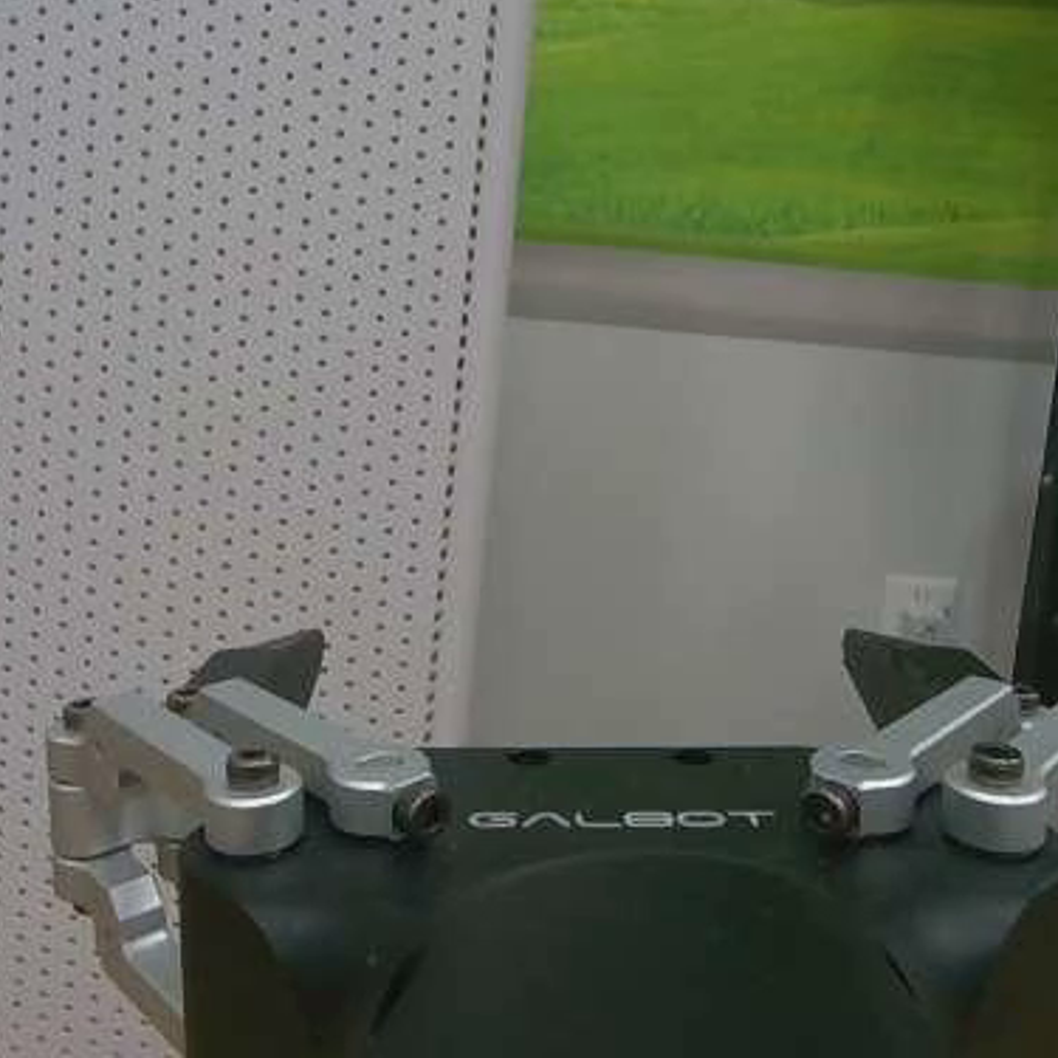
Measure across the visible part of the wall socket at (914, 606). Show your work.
Physical size ≈ 9.1 cm
Opposite edges: (885, 603), (960, 613)
Apparent size = √((960 - 885)² + (613 - 603)²) = 76 px
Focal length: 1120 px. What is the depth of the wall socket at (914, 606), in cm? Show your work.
Distance from the camera = focal length · physical size / apparent size = 1120 · 9.1 / 76 = 134.1 cm
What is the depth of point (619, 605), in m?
1.28
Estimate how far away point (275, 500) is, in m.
0.72
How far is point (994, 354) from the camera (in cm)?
126.6
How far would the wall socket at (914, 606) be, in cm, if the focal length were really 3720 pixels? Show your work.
Distance from the camera = focal length · physical size / apparent size = 3720 · 9.1 / 76 = 445.4 cm
